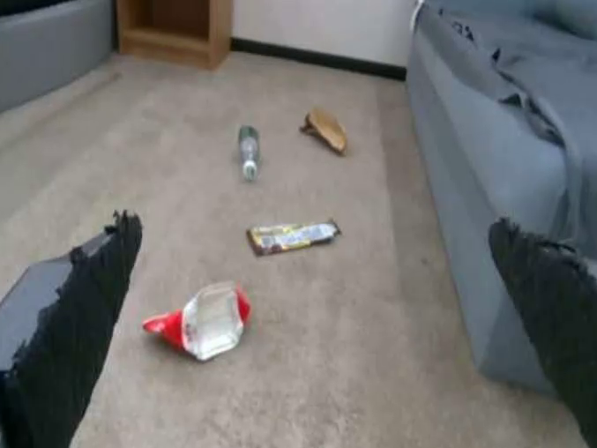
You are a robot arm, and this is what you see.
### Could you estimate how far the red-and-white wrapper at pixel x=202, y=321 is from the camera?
63.1 centimeters.

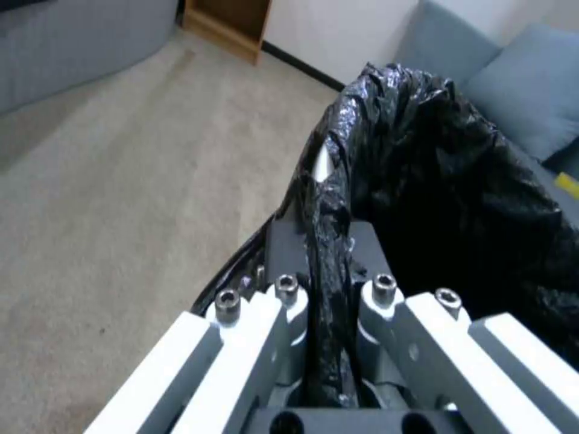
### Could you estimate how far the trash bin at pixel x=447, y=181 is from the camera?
19.7 centimeters.

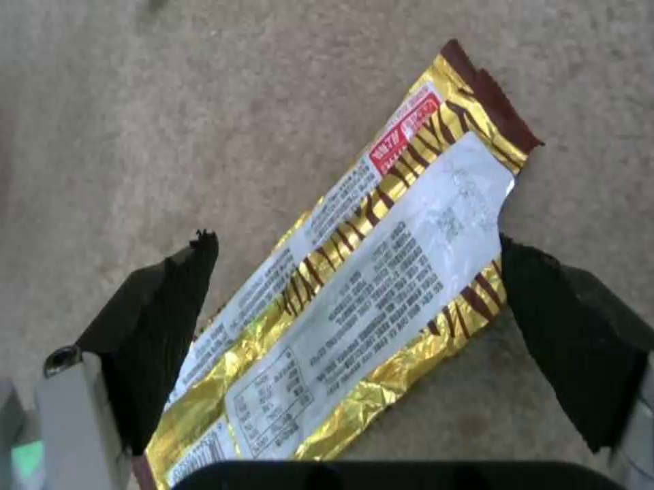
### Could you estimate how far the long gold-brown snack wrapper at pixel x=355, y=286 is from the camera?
13.0 centimeters.

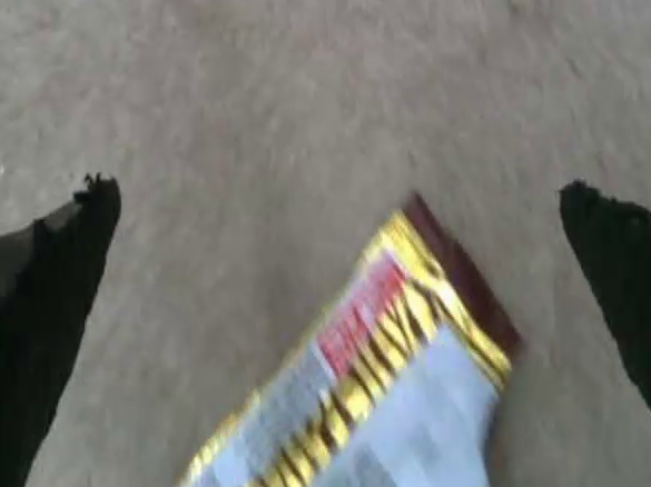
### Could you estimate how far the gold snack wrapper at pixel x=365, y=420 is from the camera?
16.5 centimeters.

